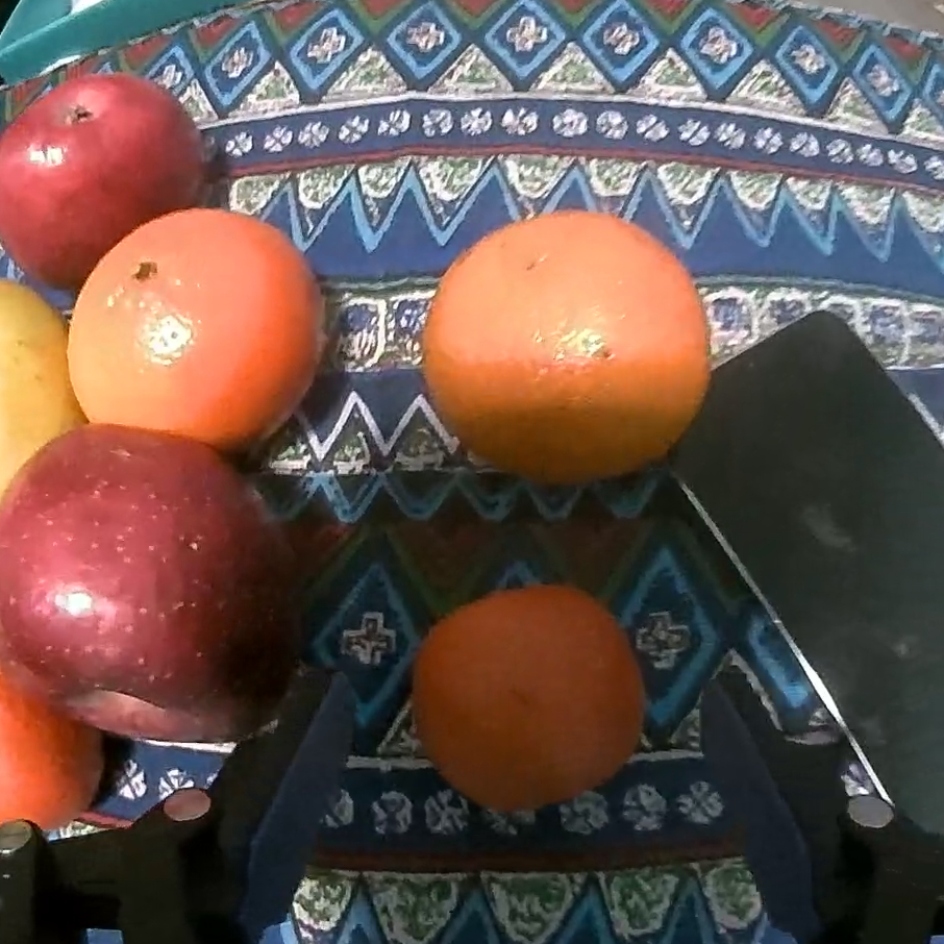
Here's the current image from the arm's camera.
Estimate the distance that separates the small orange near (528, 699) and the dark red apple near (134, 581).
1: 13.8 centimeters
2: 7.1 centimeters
2
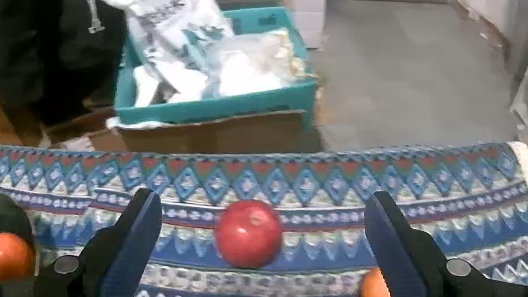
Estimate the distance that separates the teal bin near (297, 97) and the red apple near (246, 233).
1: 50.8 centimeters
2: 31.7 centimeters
2
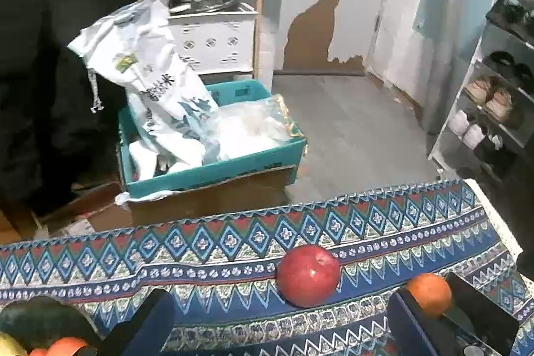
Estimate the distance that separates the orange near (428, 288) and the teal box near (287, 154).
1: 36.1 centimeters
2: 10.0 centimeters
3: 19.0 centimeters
1
